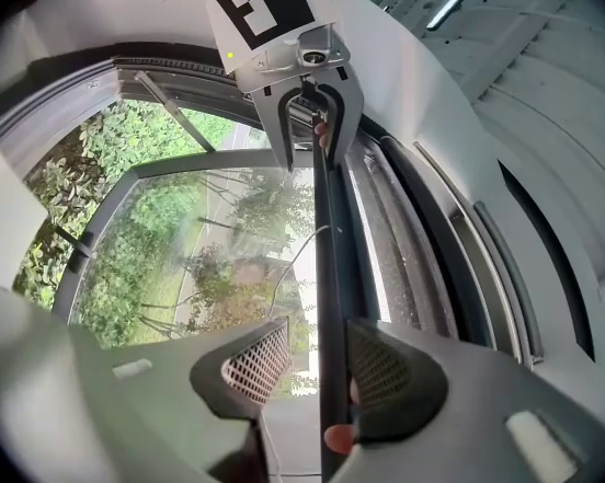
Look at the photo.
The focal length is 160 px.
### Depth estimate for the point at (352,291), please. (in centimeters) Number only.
11.7

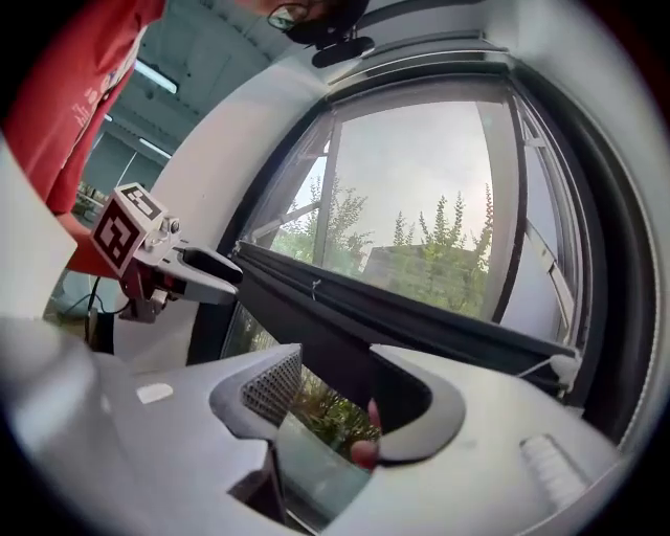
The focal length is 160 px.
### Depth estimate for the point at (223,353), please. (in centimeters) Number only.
48.9

